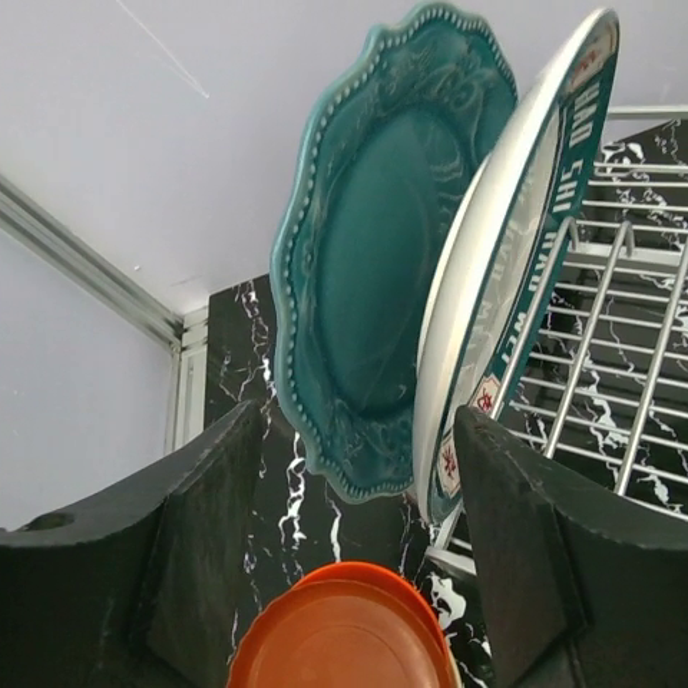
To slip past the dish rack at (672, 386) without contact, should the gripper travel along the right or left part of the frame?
left
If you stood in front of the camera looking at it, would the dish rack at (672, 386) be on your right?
no
